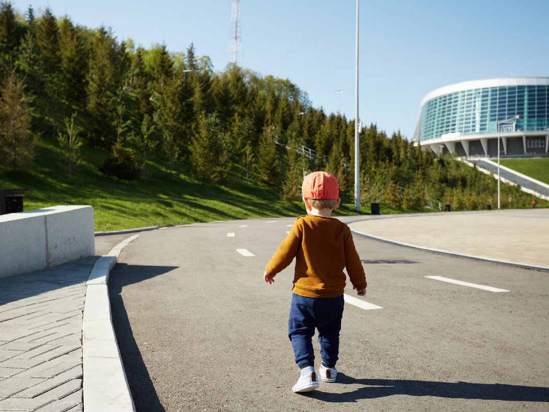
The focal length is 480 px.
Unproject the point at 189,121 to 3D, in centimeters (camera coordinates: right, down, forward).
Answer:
(-904, -897, 5154)

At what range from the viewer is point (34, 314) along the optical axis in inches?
206

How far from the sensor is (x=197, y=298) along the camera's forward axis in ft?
22.0

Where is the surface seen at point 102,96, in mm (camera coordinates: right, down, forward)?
(-14659, -9349, 41249)

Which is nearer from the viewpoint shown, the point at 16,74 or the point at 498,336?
the point at 498,336

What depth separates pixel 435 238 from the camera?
16.7 m

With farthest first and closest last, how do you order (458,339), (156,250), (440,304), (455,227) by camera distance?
(455,227) > (156,250) > (440,304) > (458,339)

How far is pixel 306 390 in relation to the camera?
3.41 meters

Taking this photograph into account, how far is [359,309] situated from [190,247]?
26.7 ft

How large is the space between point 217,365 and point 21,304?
9.84 ft

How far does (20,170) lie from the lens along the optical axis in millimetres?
31603

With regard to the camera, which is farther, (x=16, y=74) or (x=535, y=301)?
(x=16, y=74)

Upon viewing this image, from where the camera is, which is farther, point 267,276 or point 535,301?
point 535,301

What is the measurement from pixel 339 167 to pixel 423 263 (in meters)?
48.3

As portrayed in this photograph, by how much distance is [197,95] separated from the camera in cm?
6121

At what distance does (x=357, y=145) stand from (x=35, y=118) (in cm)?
2774

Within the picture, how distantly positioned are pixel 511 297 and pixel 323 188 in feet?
15.1

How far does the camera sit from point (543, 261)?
10.6 m

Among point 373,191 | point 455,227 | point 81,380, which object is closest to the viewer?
point 81,380

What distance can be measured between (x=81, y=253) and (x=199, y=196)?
3259cm

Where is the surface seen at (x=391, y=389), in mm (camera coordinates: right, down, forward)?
(854, 1331, 3498)

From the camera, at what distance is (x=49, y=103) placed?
1581 inches

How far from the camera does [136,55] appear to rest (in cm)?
6747
